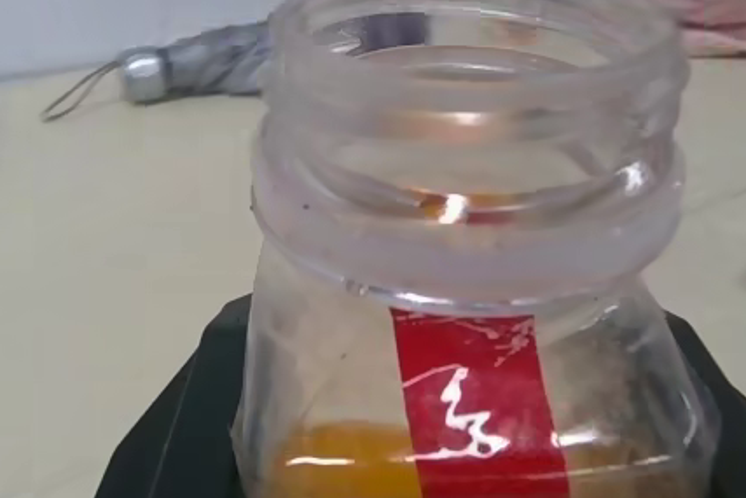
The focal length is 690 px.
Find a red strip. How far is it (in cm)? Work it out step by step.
Pixel: (491, 467)
Opposite edges: (422, 491), (564, 474)
Size in the image = √((564 − 422)² + (491 − 474)²) = 143 px
Actual size ≈ 1.2 cm
Depth = focal length × actual size ÷ size in the image = 690 × 1.2 ÷ 143 = 5.8 cm
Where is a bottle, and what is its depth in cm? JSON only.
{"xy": [460, 449], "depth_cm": 5.9}
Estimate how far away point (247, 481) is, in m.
0.06
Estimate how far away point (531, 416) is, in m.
0.06
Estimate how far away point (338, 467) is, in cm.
6.0
